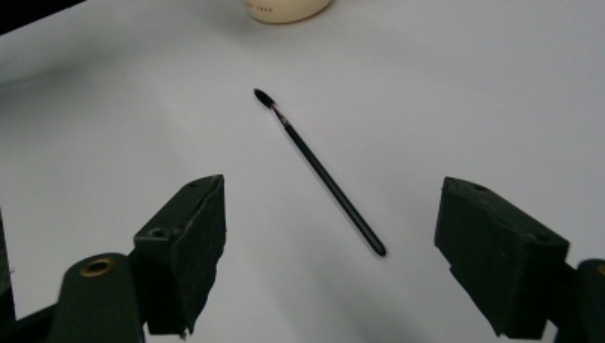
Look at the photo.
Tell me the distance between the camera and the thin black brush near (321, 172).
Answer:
21.0 centimeters
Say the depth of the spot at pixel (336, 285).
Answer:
16.8 centimeters
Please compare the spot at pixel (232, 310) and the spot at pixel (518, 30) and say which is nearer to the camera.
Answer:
the spot at pixel (232, 310)
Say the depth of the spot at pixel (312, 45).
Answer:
30.3 centimeters
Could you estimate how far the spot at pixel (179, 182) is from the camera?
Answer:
23.0 centimeters
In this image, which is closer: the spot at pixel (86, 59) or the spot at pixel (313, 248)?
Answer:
the spot at pixel (313, 248)
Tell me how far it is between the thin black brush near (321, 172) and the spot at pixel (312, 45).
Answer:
15.0 centimeters
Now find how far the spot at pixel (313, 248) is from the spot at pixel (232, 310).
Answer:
5.3 centimeters
